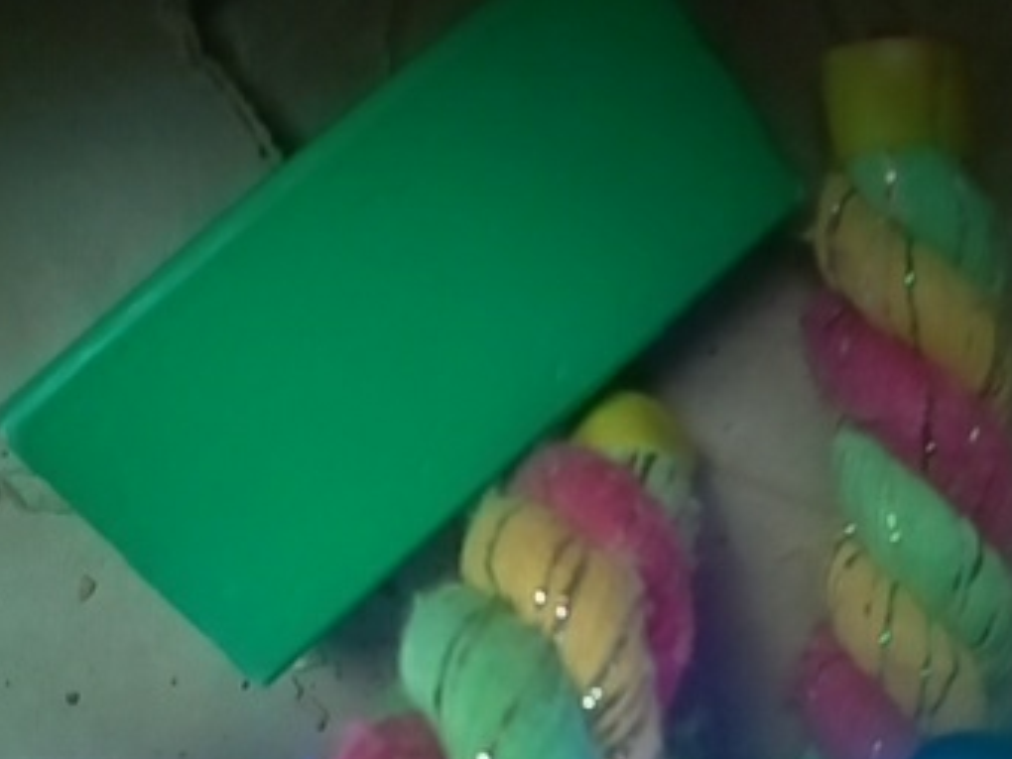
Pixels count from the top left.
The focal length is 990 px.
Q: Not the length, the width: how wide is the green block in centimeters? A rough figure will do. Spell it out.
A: three centimetres
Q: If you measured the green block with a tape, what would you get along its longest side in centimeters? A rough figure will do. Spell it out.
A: six centimetres
